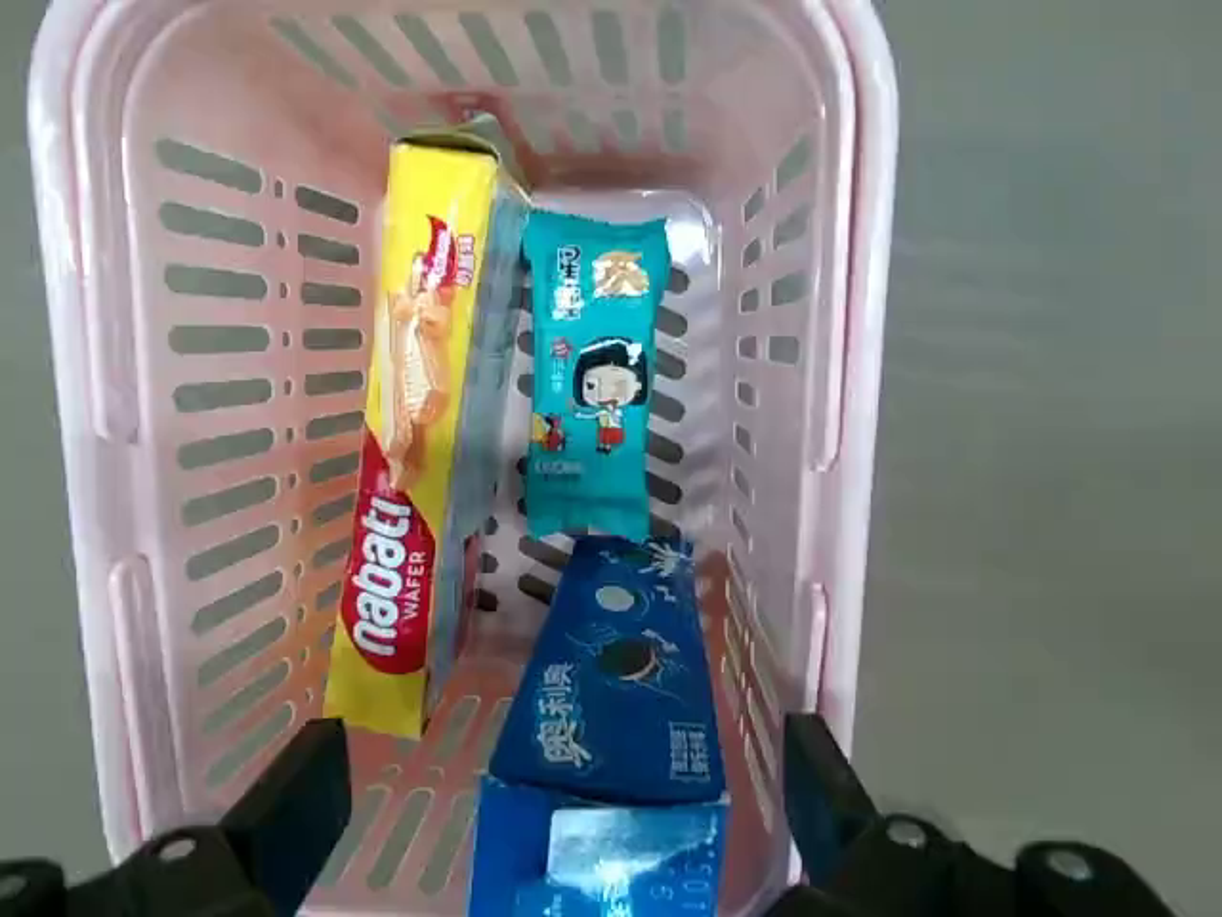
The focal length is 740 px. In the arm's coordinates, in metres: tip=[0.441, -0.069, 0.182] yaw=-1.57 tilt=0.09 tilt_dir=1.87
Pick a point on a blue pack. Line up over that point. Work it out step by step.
Blue pack: at (604, 801)
Where the gripper would land: (626, 541)
Gap right in the image: about 0.006 m (measured in the arm's xy plane; from this camera angle, the point appears left of the landing spot)
Gap up in the image: about -0.019 m
Image right, in the arm's axes = (cos(yaw), sin(yaw)) = (cos(-1.57), sin(-1.57)) = (0.001, -1.000)
Image up, in the arm's axes = (-sin(yaw), cos(yaw)) = (1.000, 0.001)
Move = gap right * image right + gap up * image up = 0.006 * (0.001, -1.000) + (-0.019) * (1.000, 0.001) = (-0.019, -0.006) m
New position = tip + move = (0.441, -0.069) + (-0.019, -0.006) = (0.422, -0.075) m
Length of the move = sqrt((-0.019)^2 + (-0.006)^2) = 0.01992 m
Lined up already (within 0.02 m)? 0.01992 < 0.02, so yes
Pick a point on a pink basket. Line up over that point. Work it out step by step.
Pink basket: at (210, 134)
Where the gripper would land: (626, 541)
Gap right in the image: about -0.112 m
Gap up in the image: about 0.140 m
Image right, in the arm's axes = (cos(yaw), sin(yaw)) = (cos(-1.57), sin(-1.57)) = (0.001, -1.000)
Image up, in the arm's axes = (-sin(yaw), cos(yaw)) = (1.000, 0.001)
Move = gap right * image right + gap up * image up = -0.112 * (0.001, -1.000) + 0.140 * (1.000, 0.001) = (0.140, 0.112) m
New position = tip + move = (0.441, -0.069) + (0.140, 0.112) = (0.581, 0.043) m
Length of the move = sqrt(0.140^2 + 0.112^2) = 0.179 m
Lined up already (within 0.02 m)? 0.179 >= 0.02, so no
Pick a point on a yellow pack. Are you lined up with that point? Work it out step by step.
Yellow pack: at (455, 209)
Where the gripper would land: (626, 541)
Gap right in the image: about -0.046 m
Gap up in the image: about 0.120 m
Image right, in the arm's axes = (cos(yaw), sin(yaw)) = (cos(-1.57), sin(-1.57)) = (0.001, -1.000)
Image up, in the arm's axes = (-sin(yaw), cos(yaw)) = (1.000, 0.001)
Move = gap right * image right + gap up * image up = -0.046 * (0.001, -1.000) + 0.120 * (1.000, 0.001) = (0.120, 0.046) m
New position = tip + move = (0.441, -0.069) + (0.120, 0.046) = (0.561, -0.023) m
Length of the move = sqrt(0.120^2 + 0.046^2) = 0.129 m
Lined up (within 0.02 m)? 0.129 >= 0.02, so no
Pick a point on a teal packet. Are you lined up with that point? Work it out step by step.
Teal packet: at (600, 272)
Where the gripper would land: (626, 541)
Gap right in the image: about -0.008 m
Gap up in the image: about 0.107 m
Image right, in the arm's axes = (cos(yaw), sin(yaw)) = (cos(-1.57), sin(-1.57)) = (0.001, -1.000)
Image up, in the arm's axes = (-sin(yaw), cos(yaw)) = (1.000, 0.001)
Move = gap right * image right + gap up * image up = -0.008 * (0.001, -1.000) + 0.107 * (1.000, 0.001) = (0.107, 0.008) m
New position = tip + move = (0.441, -0.069) + (0.107, 0.008) = (0.548, -0.061) m
Length of the move = sqrt(0.107^2 + 0.008^2) = 0.107 m
Lined up (within 0.02 m)? 0.107 >= 0.02, so no
